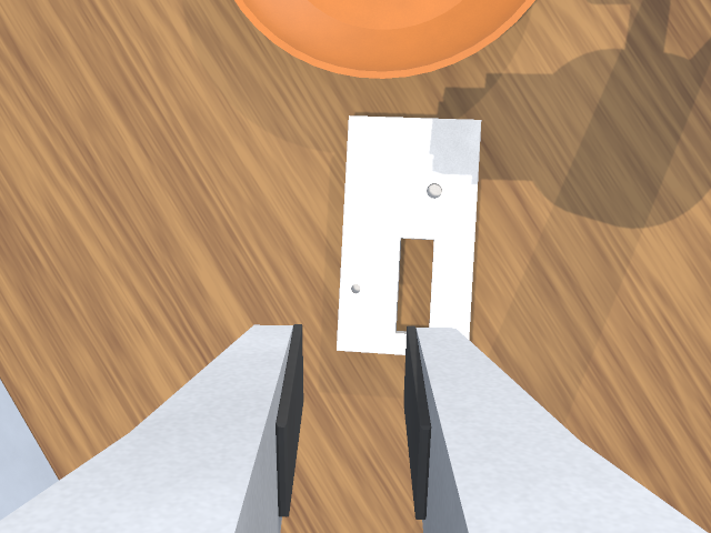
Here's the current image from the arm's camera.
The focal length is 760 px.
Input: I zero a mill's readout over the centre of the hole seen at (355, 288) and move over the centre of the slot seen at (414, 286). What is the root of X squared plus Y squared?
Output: roughly 3 centimeters
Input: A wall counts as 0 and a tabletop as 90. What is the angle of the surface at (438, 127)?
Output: roughly 90°
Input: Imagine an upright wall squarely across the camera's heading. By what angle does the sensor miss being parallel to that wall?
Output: roughly 85°
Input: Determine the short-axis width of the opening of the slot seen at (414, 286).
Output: roughly 2 centimeters
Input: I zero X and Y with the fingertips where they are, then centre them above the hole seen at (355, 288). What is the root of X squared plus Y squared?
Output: roughly 3 centimeters
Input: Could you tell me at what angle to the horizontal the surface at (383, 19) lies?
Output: roughly 0°
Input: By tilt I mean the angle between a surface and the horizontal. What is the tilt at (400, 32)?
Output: roughly 28°
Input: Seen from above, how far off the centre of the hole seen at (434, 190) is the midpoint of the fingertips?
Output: roughly 6 centimeters
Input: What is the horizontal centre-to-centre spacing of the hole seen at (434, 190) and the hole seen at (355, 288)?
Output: roughly 7 centimeters
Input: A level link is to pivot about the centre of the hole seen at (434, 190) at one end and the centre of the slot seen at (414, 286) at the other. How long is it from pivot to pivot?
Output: roughly 5 centimeters
